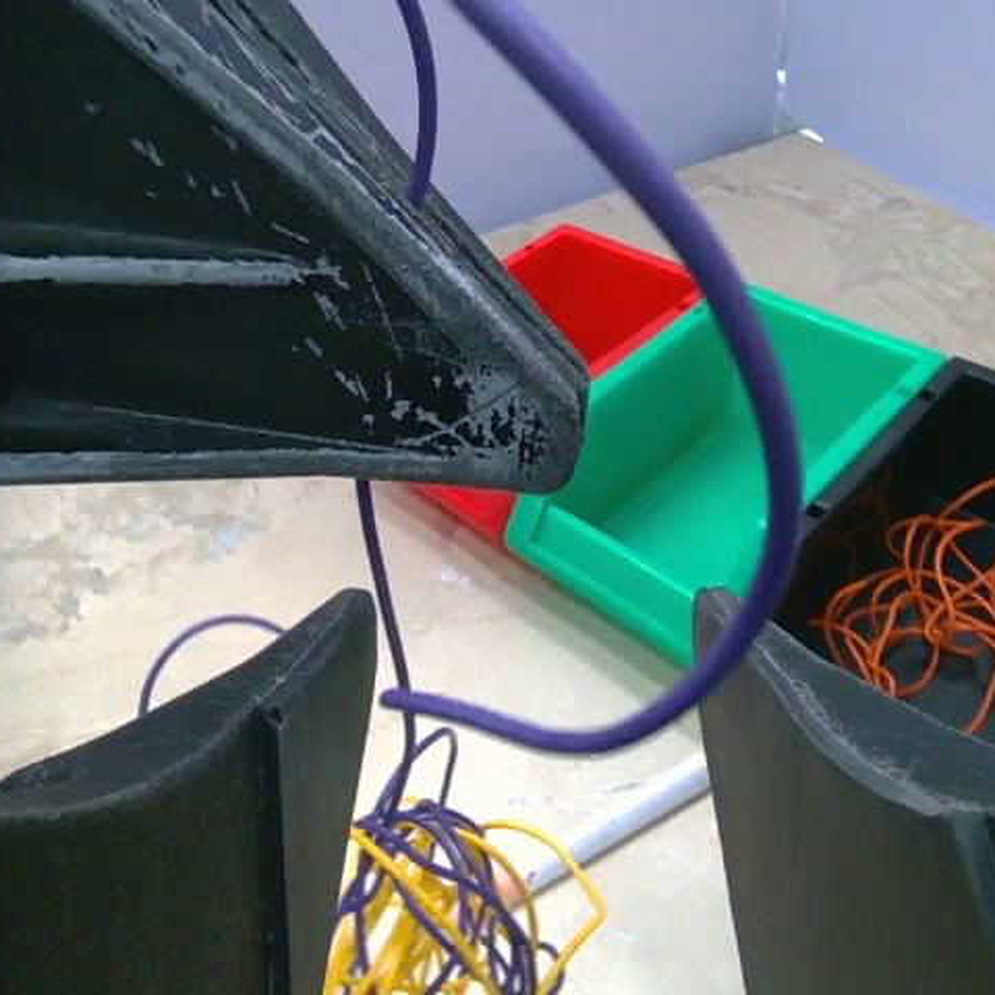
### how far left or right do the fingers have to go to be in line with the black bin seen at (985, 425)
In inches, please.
7.9 inches right.

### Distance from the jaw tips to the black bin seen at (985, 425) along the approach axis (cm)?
19.9 centimetres.

